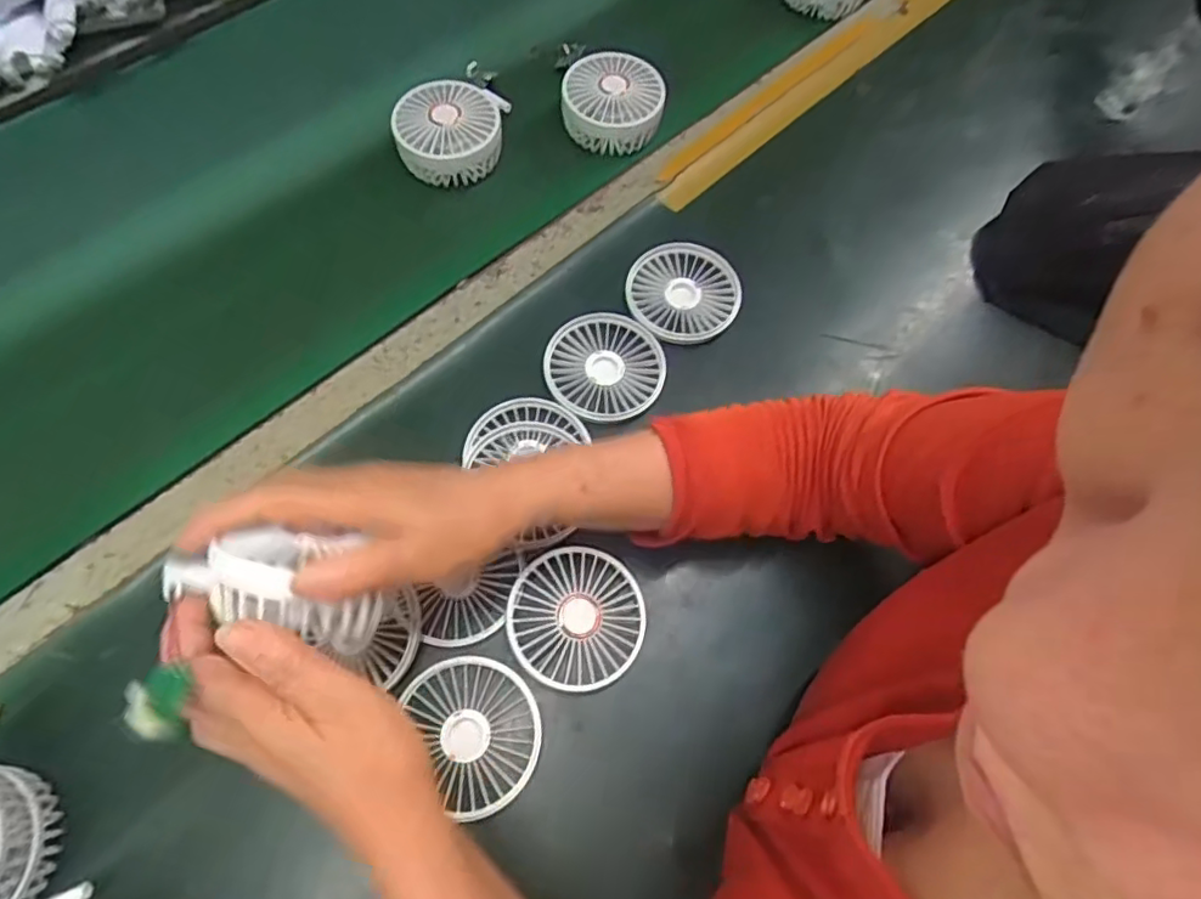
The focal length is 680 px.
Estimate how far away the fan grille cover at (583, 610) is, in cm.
44.0
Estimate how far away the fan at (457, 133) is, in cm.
58.8
